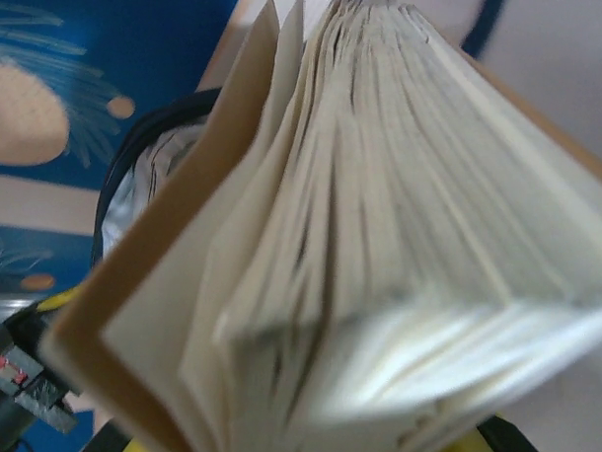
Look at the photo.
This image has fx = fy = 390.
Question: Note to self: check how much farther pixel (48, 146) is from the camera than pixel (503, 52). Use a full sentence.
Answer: In this image, pixel (48, 146) is behind pixel (503, 52) by roughly 10 in.

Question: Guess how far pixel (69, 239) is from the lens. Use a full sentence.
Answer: The range from the camera to pixel (69, 239) is 30 in.

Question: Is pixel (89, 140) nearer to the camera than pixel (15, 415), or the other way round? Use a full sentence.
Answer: Looking at pixel (15, 415) and pixel (89, 140), the camera sits closer to pixel (15, 415).

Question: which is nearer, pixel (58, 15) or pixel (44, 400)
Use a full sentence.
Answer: From the camera's viewpoint, the closer of pixel (58, 15) and pixel (44, 400) is pixel (44, 400).

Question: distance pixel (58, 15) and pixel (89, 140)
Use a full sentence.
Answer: A straight line from pixel (58, 15) to pixel (89, 140) would be 7 in long.

